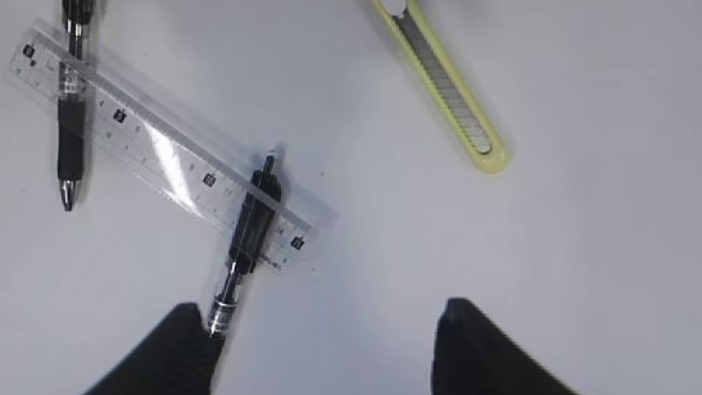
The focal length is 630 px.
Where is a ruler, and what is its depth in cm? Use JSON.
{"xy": [163, 150], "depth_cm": 28.9}
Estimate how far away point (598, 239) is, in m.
0.282
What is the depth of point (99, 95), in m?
0.288
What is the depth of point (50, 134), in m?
0.306
